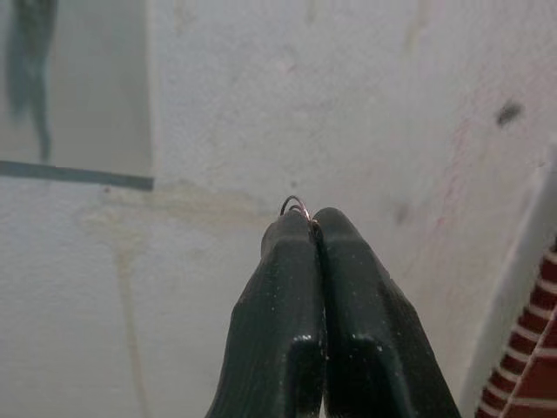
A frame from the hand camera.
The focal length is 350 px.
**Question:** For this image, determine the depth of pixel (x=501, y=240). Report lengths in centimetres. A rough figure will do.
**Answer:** approximately 24 cm

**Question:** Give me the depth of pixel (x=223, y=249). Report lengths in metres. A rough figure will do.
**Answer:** approximately 0.27 m

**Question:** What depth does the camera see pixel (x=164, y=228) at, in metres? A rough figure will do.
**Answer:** approximately 0.26 m

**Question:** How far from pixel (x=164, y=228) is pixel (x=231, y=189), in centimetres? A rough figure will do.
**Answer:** approximately 6 cm

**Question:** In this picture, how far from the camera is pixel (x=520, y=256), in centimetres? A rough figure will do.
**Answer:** approximately 25 cm

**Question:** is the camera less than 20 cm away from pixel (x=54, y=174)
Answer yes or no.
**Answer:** no

